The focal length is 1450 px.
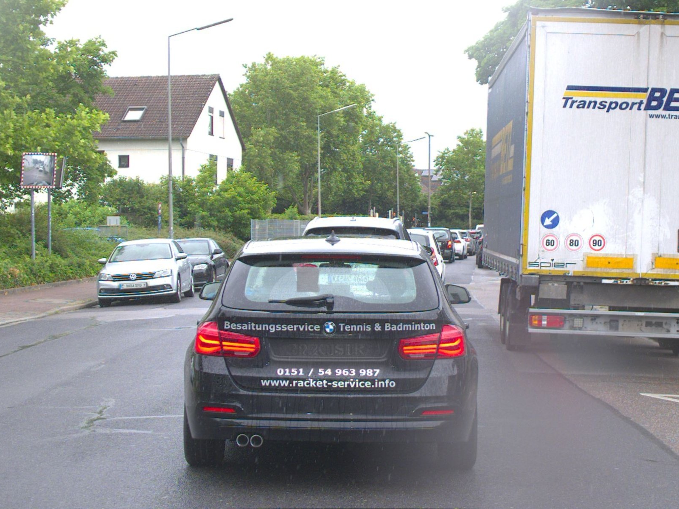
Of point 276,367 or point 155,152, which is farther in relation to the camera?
point 155,152

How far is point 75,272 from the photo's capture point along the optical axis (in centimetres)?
3899

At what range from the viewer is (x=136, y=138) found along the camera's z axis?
78167 mm

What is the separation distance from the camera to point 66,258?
126 ft

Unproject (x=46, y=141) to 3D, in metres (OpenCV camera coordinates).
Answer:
(-7.72, -2.97, 38.29)

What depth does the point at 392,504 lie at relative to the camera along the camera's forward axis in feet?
26.0

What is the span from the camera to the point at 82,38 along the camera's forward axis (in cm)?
4005

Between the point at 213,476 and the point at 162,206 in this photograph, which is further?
the point at 162,206

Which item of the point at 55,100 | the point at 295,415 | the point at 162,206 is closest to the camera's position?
the point at 295,415

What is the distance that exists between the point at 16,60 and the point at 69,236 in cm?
739

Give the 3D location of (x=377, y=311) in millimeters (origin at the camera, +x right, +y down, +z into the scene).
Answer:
(224, 337, 8665)

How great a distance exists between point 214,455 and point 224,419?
0.53 metres

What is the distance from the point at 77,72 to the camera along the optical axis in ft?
132

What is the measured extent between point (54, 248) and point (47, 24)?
20.2 ft

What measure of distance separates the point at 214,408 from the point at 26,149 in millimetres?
30561

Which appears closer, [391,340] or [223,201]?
[391,340]

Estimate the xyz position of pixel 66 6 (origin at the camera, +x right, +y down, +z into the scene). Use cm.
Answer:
(-731, -660, 3888)

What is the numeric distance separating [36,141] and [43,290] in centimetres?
508

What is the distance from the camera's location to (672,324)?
15.3m

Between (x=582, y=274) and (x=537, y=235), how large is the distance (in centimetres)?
63

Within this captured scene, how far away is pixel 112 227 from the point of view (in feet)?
181

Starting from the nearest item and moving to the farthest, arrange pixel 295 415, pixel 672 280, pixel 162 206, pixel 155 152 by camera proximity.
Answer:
pixel 295 415 < pixel 672 280 < pixel 162 206 < pixel 155 152

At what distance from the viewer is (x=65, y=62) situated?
129 ft
